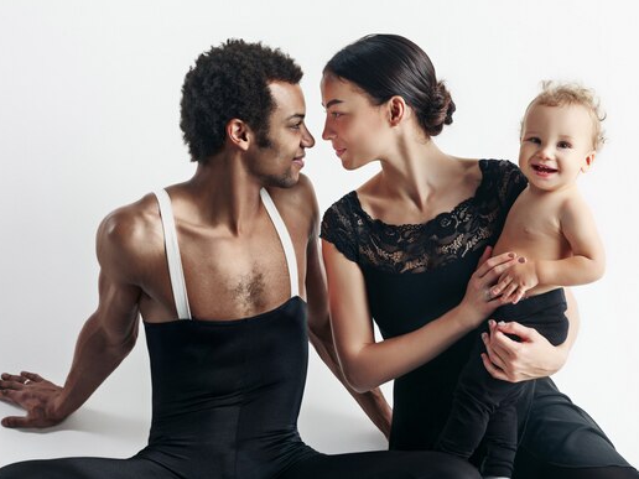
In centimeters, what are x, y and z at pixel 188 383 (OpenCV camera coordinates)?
(-36, 39, 351)

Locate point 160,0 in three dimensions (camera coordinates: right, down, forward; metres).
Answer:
(-0.63, -0.94, 5.04)

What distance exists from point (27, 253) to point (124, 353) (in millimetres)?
1056

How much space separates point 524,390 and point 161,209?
1125mm

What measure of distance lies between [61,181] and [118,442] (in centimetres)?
108

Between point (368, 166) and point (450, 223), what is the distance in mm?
1674

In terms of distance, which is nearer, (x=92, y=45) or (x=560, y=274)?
(x=560, y=274)

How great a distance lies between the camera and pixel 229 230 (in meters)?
3.53

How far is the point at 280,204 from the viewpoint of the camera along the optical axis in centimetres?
364

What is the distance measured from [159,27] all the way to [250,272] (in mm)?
1814

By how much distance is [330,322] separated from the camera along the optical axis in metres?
3.94

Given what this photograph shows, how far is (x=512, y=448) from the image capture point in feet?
11.3

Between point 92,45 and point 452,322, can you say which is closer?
point 452,322

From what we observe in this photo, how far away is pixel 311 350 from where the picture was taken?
4888mm

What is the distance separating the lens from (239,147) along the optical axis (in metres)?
3.44

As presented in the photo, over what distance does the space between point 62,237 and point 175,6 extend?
1034mm

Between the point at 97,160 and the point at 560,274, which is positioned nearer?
the point at 560,274

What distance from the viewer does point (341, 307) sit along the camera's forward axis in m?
3.53

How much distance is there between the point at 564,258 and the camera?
3.37 metres

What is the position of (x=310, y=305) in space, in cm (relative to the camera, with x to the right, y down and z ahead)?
(-3, 20, 393)

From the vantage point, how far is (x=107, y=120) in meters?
4.83
